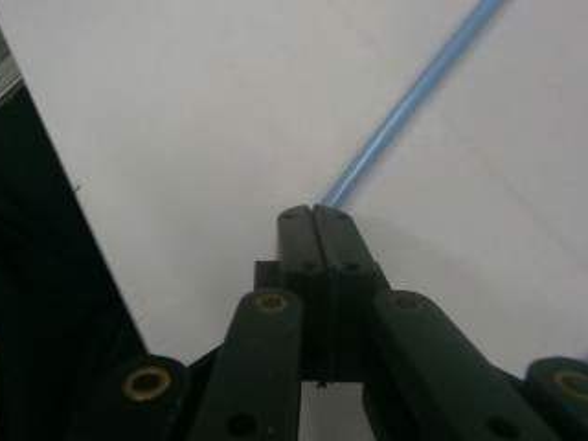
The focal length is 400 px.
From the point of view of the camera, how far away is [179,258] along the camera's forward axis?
0.123 m

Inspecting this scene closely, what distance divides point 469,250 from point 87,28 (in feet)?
0.522

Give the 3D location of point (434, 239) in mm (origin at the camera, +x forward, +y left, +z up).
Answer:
(106, -37, -5)

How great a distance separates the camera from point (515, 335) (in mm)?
97

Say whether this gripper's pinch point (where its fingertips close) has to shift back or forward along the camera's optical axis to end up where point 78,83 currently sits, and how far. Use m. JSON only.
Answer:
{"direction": "forward", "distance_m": 0.035}

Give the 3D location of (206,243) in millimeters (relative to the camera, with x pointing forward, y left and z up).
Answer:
(122, 27, -7)

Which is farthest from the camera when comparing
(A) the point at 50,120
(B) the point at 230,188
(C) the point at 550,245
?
(A) the point at 50,120

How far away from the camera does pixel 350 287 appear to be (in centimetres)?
7.4

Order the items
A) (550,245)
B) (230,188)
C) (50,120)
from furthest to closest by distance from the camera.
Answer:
(50,120) > (230,188) > (550,245)

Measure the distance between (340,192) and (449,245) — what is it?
0.105ft

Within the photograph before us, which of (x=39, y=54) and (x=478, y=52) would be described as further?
(x=39, y=54)

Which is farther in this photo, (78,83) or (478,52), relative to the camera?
(78,83)

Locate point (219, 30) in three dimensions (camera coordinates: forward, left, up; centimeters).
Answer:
(13.7, 2.6, 6.6)

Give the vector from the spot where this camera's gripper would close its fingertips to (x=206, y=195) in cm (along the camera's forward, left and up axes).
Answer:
(1.2, 3.1, 1.4)

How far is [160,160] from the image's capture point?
0.132m

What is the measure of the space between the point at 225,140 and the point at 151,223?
3.6cm

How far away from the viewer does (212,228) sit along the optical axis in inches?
4.81

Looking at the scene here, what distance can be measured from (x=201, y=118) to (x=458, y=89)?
7.9 cm

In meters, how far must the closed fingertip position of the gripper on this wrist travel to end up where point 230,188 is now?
0.030

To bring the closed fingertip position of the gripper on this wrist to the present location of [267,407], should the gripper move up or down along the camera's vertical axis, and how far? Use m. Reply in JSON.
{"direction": "down", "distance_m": 0.017}

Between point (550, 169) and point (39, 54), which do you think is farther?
point (39, 54)

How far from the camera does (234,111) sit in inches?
5.08

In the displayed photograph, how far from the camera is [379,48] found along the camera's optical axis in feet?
0.398

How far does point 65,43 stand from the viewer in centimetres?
15.4

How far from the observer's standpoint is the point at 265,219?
11.9 cm

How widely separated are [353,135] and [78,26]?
4.79 inches

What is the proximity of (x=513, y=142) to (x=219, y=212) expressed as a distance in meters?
0.084
